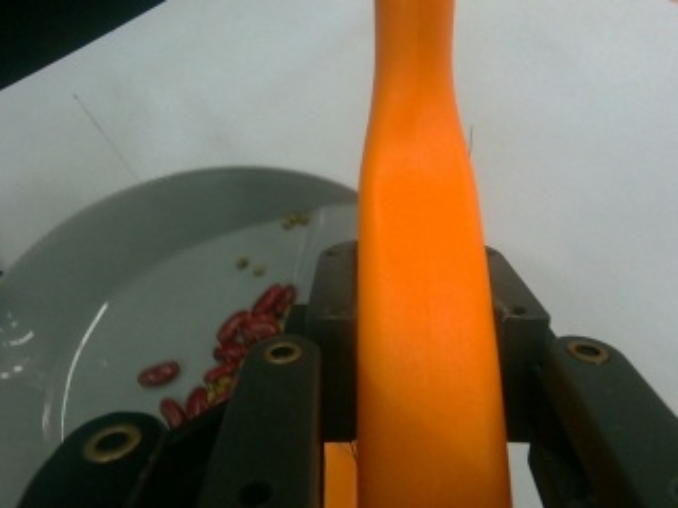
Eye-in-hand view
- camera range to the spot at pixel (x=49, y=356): 21.0 cm
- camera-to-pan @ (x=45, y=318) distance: 20.9 cm
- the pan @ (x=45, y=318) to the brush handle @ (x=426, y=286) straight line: 19.6 cm
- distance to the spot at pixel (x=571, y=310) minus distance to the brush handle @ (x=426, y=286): 9.7 cm
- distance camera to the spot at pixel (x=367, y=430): 7.0 cm
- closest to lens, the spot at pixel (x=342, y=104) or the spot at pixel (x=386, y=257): the spot at pixel (x=386, y=257)
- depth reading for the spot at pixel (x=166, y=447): 6.1 cm
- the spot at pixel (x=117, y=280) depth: 21.9 cm
